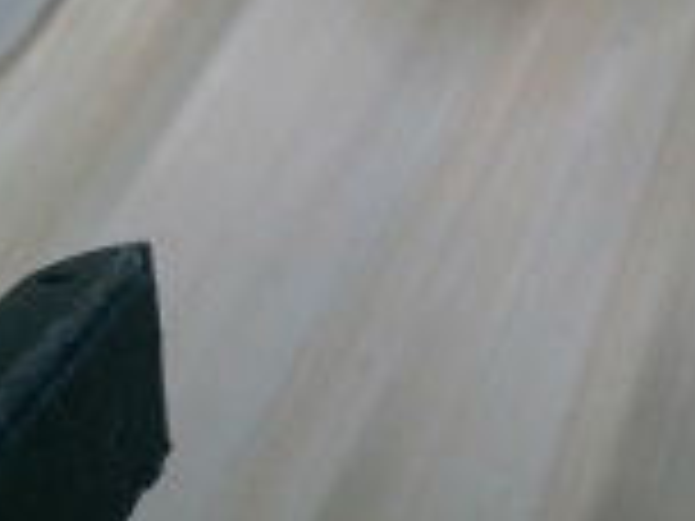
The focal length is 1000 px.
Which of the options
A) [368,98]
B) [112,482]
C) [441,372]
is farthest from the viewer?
[368,98]

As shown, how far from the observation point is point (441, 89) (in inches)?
6.57

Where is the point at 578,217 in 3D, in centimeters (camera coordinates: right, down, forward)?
(3.7, -0.7, 15.5)

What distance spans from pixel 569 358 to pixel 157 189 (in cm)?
7.0

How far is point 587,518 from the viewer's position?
13.4cm

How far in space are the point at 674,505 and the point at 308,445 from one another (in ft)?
0.169

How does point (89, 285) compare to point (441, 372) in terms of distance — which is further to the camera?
point (441, 372)

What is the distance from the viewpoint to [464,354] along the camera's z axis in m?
0.146

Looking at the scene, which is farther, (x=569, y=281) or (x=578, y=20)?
(x=578, y=20)

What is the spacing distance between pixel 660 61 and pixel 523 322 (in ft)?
0.182

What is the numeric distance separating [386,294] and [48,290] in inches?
2.80

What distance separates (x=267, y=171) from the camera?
0.530ft

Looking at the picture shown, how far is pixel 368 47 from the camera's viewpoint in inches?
6.75

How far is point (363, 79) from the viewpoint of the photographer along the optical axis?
6.64 inches

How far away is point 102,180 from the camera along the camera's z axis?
162 mm

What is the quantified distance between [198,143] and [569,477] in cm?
7.9

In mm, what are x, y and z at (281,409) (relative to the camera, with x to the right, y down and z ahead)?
(-9, 21, 144)

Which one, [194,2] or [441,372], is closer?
[441,372]

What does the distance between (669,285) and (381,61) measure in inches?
2.43

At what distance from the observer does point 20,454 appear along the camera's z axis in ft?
0.232

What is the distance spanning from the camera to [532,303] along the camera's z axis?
0.149m

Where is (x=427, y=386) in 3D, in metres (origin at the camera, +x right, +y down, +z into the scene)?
(0.012, 0.018, 0.144)

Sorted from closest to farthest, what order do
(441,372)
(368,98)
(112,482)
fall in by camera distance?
1. (112,482)
2. (441,372)
3. (368,98)
